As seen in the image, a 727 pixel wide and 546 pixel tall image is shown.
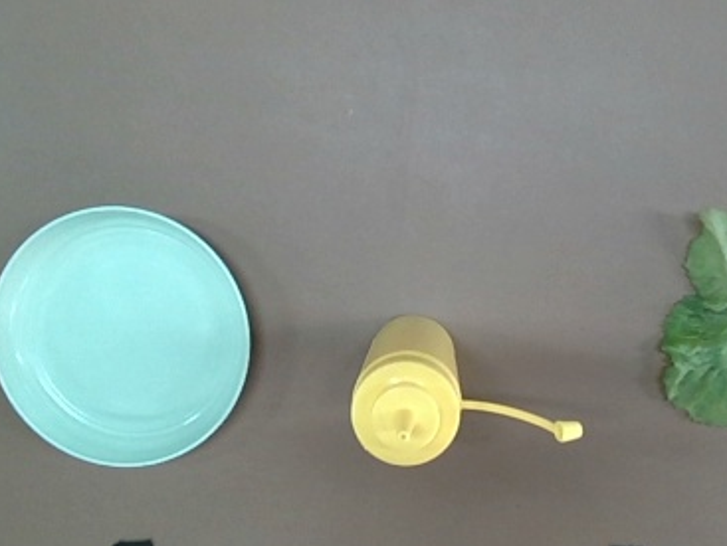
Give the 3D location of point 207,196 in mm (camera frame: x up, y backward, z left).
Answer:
(58, -600, 117)

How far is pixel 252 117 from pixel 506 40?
198 millimetres

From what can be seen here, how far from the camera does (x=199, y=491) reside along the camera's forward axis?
62.5 cm

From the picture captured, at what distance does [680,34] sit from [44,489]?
0.610 meters

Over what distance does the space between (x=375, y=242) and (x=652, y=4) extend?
0.270 m

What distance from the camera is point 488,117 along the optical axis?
0.568 meters

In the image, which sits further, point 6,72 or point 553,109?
point 6,72

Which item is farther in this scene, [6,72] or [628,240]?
[6,72]

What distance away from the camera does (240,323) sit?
23.15 inches

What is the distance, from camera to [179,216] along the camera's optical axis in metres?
0.604

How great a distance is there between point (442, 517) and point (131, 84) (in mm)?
412

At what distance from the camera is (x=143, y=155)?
1.980 ft

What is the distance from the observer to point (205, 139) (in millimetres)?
596

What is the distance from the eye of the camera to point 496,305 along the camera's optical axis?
1.904ft

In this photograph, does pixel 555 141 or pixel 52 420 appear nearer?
pixel 555 141

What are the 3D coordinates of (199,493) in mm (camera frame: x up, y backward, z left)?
(-177, -625, 130)

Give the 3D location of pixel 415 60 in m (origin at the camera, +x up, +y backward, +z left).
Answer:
(0.158, -0.570, -0.039)

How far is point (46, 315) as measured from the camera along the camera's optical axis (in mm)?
613

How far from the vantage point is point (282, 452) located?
613mm

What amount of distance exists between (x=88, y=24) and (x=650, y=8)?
41.9 cm

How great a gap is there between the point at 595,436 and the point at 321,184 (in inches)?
11.29
